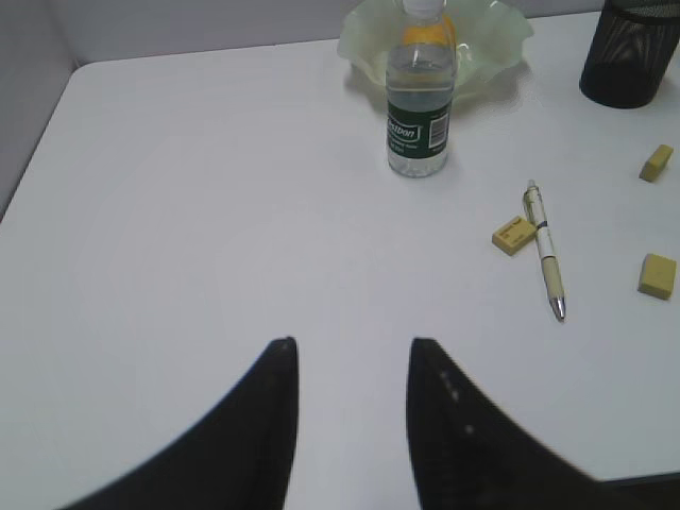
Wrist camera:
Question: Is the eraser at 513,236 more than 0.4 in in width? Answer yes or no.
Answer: yes

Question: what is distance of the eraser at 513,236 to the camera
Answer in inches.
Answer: Maybe 17.2 in.

